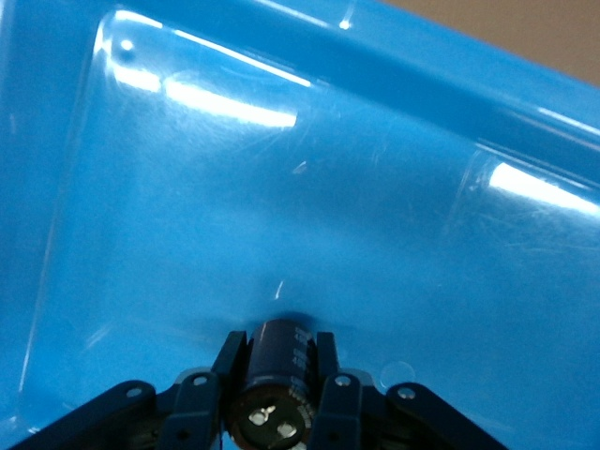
> How far is the capacitor at pixel column 281, row 375 away from pixel column 343, row 395? Reply in plain English.
2.0 cm
> please estimate depth for pixel column 252, row 369
Reply in plain English.
About 11.9 cm.
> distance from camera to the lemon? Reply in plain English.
I'd need a view that shows the lemon, and this one doesn't.
